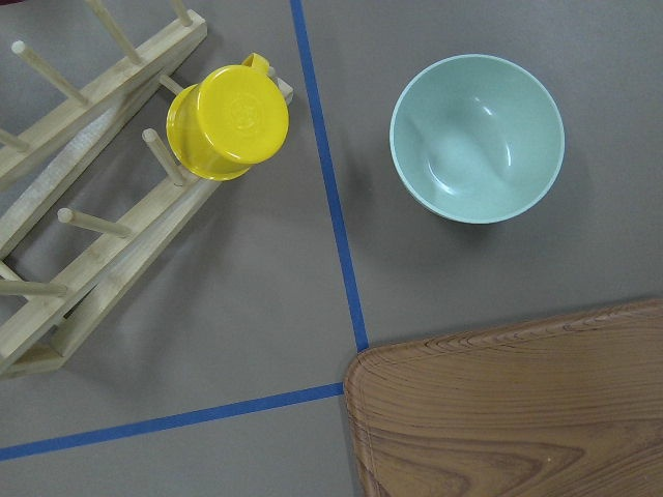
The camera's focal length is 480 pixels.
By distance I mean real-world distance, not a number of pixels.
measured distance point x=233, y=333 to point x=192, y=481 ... 12.4 cm
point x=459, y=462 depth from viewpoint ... 38.6 cm
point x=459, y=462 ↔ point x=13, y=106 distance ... 49.8 cm
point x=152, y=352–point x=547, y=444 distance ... 33.4 cm
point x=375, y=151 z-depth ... 42.9 cm
